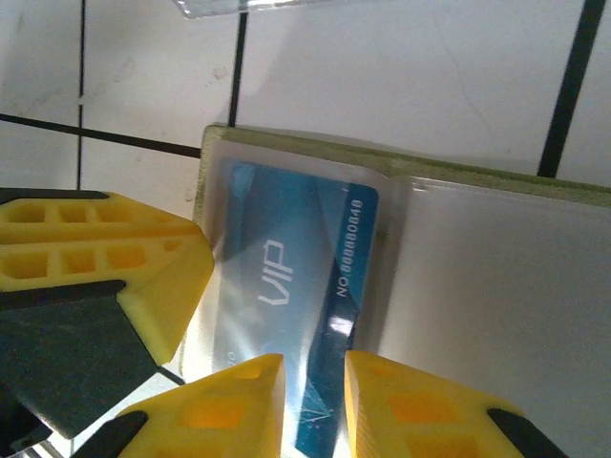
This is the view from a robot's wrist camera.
How far from the camera would you say pixel (451, 160) is?
9.8cm
Is pixel (173, 81) less than 7.6cm from the camera?
Nope
For pixel (178, 438) and pixel (531, 343), which is farther from the camera?
Pixel (531, 343)
Estimate the camera's range to pixel (70, 305).
8.8cm
what depth is pixel (219, 259) at
13.2cm
